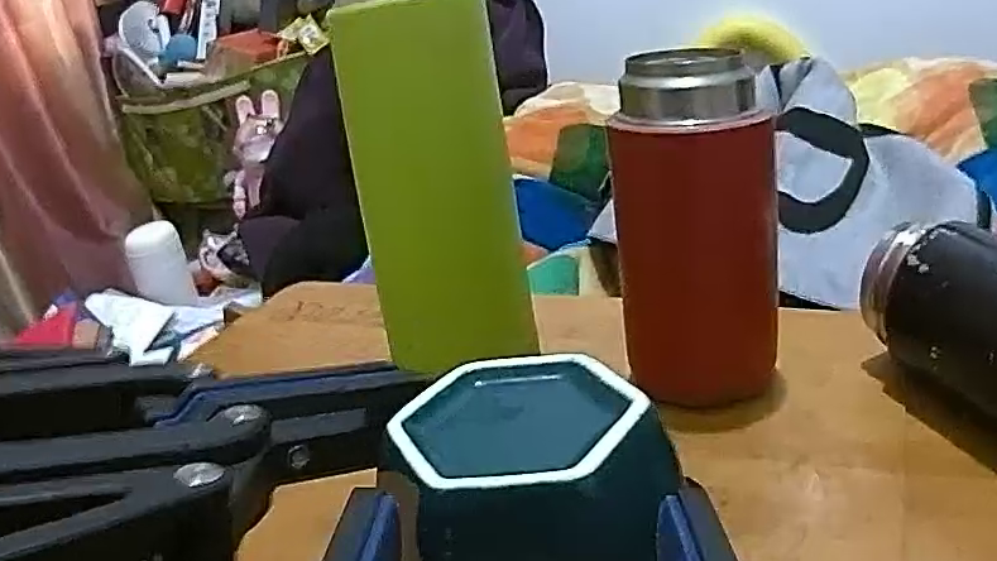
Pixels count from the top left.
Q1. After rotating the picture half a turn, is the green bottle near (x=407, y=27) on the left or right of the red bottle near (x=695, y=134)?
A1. Right.

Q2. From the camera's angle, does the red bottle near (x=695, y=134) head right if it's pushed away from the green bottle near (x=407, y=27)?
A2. Yes.

